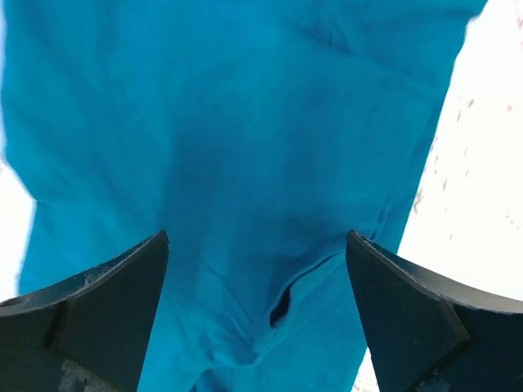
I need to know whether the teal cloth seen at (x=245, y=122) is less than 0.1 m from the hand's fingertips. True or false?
True.
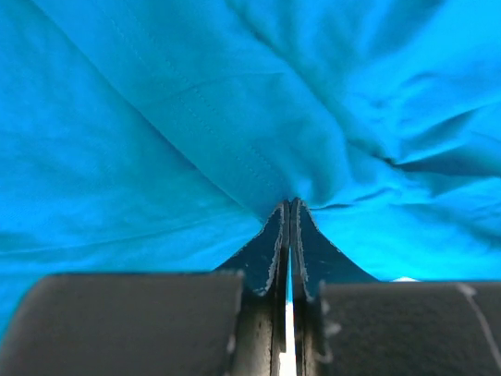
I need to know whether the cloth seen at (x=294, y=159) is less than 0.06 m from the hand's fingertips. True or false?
True.
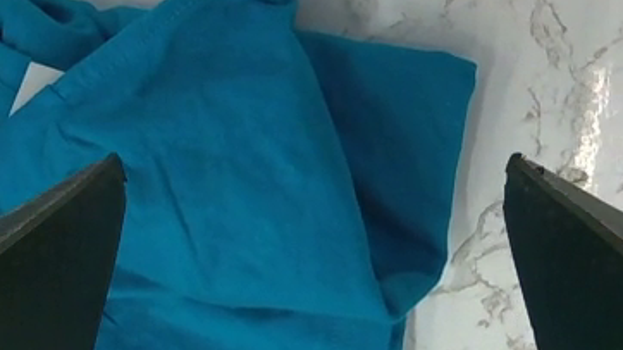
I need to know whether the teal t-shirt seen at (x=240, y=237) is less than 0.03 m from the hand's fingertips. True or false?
False.
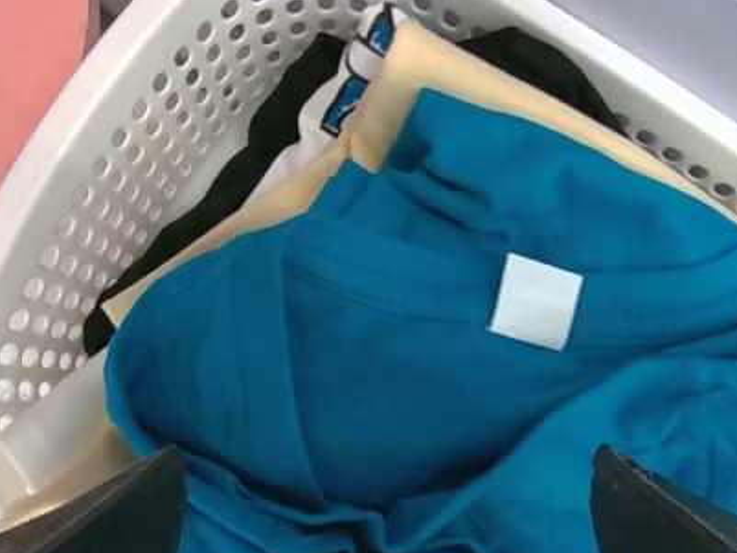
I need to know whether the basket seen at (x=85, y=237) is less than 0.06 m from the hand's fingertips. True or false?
False.
